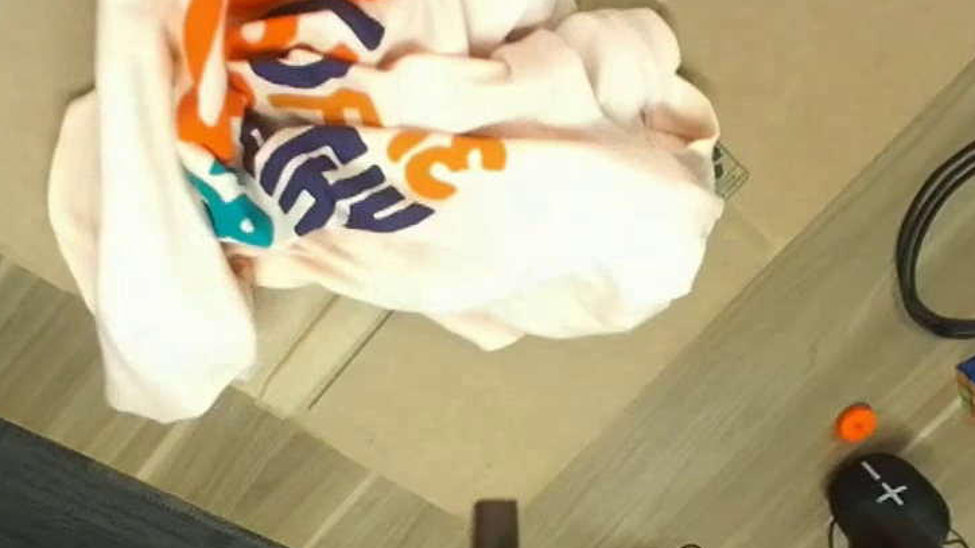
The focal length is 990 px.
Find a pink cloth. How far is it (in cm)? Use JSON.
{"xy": [406, 139], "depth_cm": 38.2}
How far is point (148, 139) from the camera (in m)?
0.353
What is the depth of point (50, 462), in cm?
163.1
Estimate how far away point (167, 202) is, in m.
0.366
